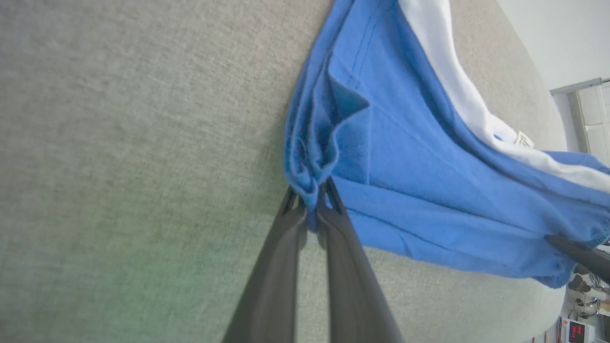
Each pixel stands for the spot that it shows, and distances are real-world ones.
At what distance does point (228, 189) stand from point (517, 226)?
0.214 metres

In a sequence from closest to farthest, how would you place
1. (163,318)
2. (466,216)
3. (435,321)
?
(163,318)
(466,216)
(435,321)

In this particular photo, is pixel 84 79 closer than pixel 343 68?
Yes

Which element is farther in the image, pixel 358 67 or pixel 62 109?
pixel 358 67

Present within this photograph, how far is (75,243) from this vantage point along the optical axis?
0.246 ft

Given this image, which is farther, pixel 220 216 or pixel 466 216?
pixel 466 216

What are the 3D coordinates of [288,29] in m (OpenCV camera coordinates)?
(-0.008, -0.067, 0.107)

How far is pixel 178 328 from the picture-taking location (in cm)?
9.3

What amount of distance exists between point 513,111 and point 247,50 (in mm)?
257

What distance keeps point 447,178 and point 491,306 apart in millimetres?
182

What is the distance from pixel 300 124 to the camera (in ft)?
0.351

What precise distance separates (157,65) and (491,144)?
0.197 meters

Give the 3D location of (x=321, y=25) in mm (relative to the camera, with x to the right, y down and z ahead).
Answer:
(8, -75, 117)

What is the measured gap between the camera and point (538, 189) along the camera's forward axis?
17.5 centimetres

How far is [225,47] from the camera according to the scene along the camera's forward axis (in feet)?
0.308

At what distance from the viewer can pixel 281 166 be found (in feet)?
0.355

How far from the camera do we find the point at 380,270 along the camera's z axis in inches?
5.86

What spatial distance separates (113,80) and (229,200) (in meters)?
0.059

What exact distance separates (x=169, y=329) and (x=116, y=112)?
85mm

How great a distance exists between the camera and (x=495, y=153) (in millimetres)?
162

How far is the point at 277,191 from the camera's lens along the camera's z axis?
0.108 meters

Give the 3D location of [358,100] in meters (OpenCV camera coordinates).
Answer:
(0.025, -0.033, 0.109)

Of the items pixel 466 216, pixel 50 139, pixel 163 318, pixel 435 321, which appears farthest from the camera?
pixel 435 321
